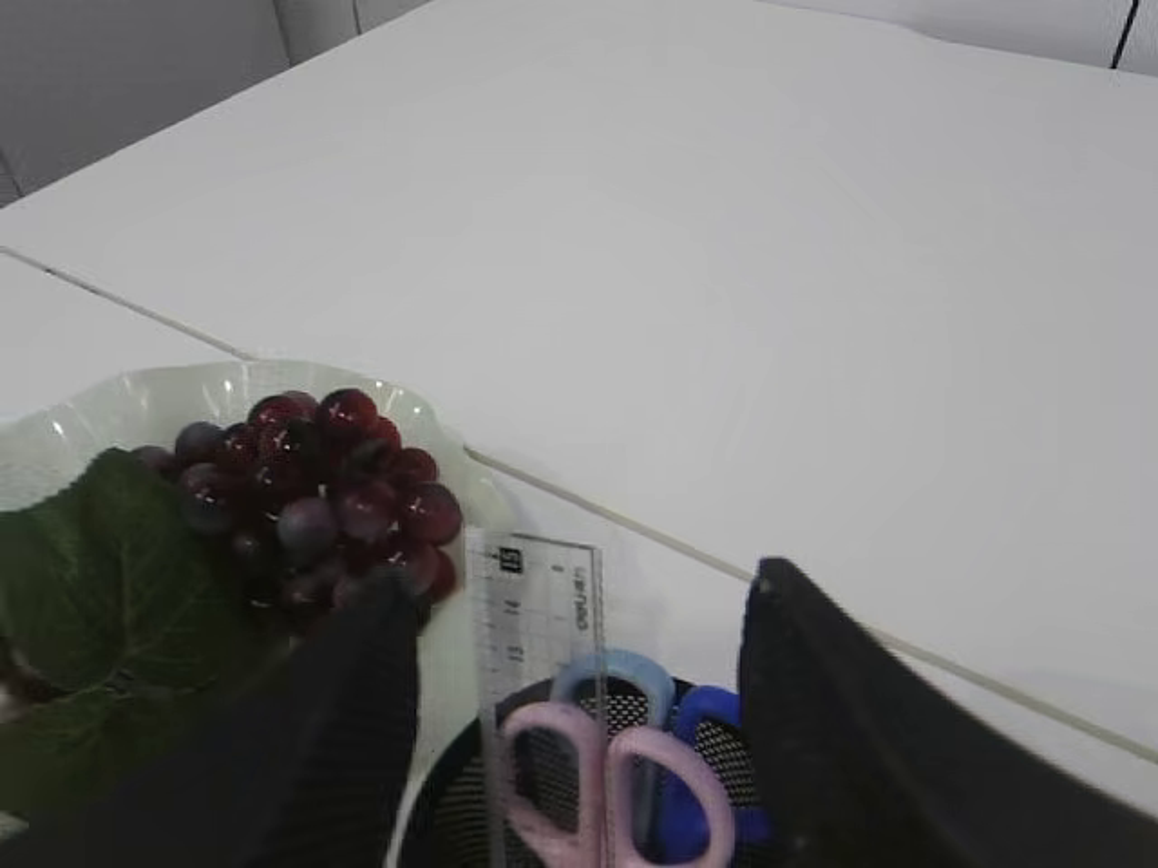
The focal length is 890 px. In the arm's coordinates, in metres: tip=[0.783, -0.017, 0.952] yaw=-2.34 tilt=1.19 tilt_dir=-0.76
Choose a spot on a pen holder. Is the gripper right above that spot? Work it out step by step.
Pen holder: pixel (462, 803)
Spot straight below the gripper: (579, 795)
Offset right in the picture ≈ -0.025 m
Offset up in the picture ≈ 0.003 m
Picture right, in the arm's axes = (cos(yaw), sin(yaw)) = (cos(-2.34), sin(-2.34)) = (-0.696, -0.718)
Picture up, in the arm's axes = (-sin(yaw), cos(yaw)) = (0.718, -0.696)
Move = offset right × picture right + offset up × picture up = -0.025 × (-0.696, -0.718) + 0.003 × (0.718, -0.696) = (0.020, 0.016) m
Target = tip + move = (0.783, -0.017) + (0.020, 0.016) = (0.803, -0.001) m
Length of the move = √(0.020² + 0.016²) = 0.026 m
Lined up (within 0.02 m)? 0.026 ≥ 0.02, so no
